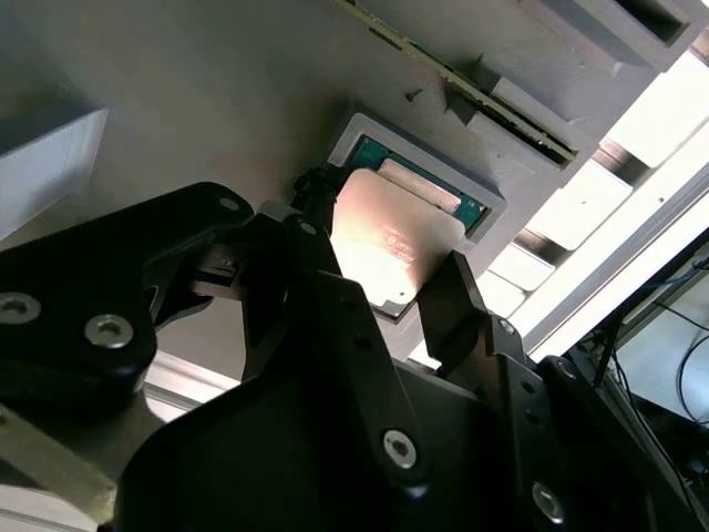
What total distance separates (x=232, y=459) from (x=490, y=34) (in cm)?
12.6

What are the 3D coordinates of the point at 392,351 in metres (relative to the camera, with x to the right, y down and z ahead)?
(0.017, 0.038, 0.189)

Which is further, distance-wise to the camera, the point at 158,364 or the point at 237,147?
the point at 158,364

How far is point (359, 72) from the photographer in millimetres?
131

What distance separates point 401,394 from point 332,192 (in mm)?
78

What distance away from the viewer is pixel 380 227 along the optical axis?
14.5cm

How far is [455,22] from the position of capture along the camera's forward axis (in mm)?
123

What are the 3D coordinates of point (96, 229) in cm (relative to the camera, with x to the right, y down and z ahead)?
(-4.9, -0.6, 8.3)

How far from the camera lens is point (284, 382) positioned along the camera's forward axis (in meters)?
0.077

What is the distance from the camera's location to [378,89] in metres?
0.133

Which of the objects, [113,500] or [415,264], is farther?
[415,264]

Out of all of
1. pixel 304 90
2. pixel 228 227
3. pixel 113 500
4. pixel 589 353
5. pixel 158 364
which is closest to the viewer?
pixel 113 500

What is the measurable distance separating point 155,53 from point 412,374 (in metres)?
0.117

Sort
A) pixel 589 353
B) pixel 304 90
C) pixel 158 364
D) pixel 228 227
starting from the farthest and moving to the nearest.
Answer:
pixel 589 353 → pixel 158 364 → pixel 304 90 → pixel 228 227

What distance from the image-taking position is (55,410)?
0.061 meters

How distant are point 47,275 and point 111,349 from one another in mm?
18

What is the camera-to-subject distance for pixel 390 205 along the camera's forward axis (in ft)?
0.460

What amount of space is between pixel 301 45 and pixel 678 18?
9.5 centimetres

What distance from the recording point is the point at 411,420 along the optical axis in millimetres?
70

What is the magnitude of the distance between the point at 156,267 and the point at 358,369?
44 millimetres

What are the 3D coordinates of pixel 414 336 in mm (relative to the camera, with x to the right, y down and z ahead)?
(26, 31, 185)

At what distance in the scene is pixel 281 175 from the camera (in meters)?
0.148

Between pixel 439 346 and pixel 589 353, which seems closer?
pixel 439 346
